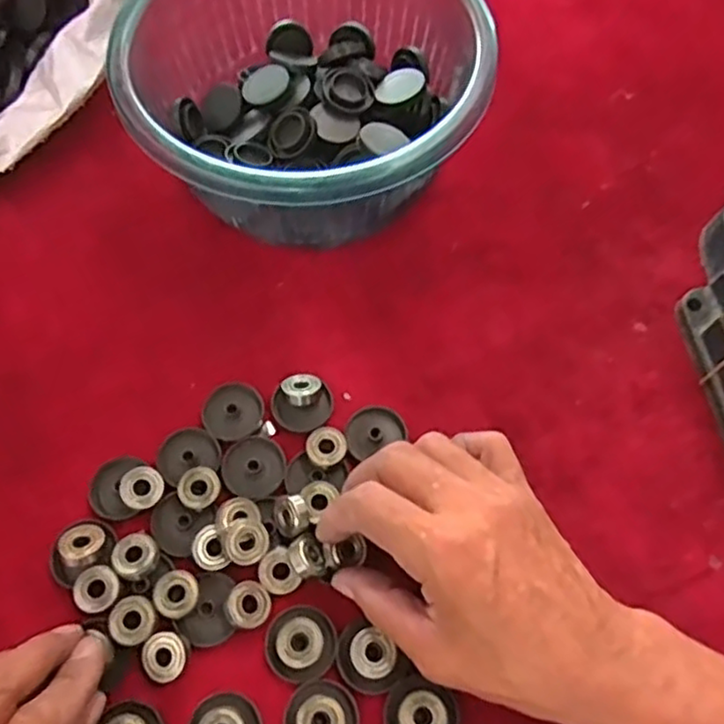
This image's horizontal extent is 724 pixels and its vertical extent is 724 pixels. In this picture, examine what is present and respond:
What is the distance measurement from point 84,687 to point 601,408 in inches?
11.28

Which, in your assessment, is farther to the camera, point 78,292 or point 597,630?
point 78,292

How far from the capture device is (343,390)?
0.383 m

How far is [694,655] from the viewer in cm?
27.8

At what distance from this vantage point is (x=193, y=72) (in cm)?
45.5

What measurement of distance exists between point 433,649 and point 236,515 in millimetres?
116

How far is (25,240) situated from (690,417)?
410 mm

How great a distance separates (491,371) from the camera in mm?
388

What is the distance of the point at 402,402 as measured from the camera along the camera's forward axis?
37.8 cm

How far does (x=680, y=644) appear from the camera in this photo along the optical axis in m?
0.282

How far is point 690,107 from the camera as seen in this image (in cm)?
48.3

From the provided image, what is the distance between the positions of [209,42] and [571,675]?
1.392 feet

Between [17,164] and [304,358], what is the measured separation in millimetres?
229

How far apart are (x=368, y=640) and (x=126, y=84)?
31.2cm

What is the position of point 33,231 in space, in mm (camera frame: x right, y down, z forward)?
(-208, -83, 433)

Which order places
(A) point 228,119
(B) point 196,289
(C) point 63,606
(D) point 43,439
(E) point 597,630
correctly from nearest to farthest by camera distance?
(E) point 597,630, (C) point 63,606, (D) point 43,439, (B) point 196,289, (A) point 228,119

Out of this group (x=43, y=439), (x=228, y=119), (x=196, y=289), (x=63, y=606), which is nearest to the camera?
(x=63, y=606)

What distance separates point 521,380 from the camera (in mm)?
385

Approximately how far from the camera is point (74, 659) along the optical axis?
0.295m

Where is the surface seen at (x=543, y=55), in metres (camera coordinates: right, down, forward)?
(0.131, -0.221, 0.493)

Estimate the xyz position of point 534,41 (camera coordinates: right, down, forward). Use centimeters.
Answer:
(12.5, -23.2, 49.5)

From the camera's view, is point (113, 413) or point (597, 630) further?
point (113, 413)
